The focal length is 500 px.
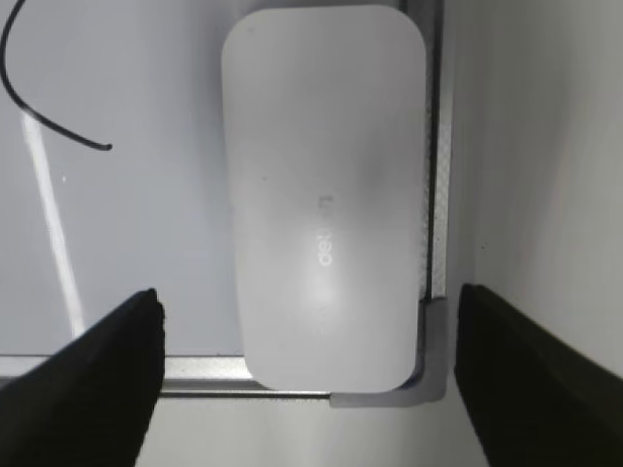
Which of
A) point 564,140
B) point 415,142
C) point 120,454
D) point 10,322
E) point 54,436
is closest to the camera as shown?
point 54,436

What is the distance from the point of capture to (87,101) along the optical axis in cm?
18.2

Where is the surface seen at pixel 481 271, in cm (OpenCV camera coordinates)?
(6.8, 1.5, 20.1)

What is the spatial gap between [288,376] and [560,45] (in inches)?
5.94

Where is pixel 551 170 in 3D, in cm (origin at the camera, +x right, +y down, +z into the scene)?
(9.0, -2.4, 18.6)

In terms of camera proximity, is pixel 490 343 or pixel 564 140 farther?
pixel 564 140

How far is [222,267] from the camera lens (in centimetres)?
20.0

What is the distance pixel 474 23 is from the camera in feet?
0.563

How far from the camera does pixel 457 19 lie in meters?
0.170

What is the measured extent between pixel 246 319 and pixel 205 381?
0.181 feet

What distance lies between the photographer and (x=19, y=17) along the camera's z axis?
0.175 meters

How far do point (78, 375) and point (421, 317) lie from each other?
0.138 meters

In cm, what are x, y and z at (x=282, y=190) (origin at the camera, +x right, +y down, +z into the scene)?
(-0.9, -1.4, 16.0)

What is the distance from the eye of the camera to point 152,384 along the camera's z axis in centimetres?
11.3

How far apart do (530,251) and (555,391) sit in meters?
0.130

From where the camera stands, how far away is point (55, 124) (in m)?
0.185

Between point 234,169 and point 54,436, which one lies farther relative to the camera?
point 234,169

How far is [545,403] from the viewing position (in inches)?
3.18

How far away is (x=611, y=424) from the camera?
6.7 cm

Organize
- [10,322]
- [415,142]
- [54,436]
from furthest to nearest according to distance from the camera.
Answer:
[10,322]
[415,142]
[54,436]

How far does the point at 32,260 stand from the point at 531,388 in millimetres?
193

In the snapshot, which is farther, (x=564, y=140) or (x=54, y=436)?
(x=564, y=140)

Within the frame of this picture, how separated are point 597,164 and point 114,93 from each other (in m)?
0.179
